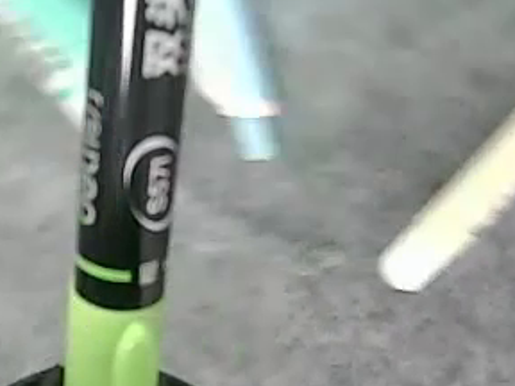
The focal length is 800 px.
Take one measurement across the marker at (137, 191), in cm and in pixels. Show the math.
Real size ≈ 1.2 cm
Endpoints: (82, 186), (172, 195)
Apparent size = sqrt((172 - 82)^2 + (195 - 186)^2) = 90 px
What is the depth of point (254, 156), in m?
0.197
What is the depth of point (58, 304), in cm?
21.3
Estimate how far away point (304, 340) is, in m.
0.217
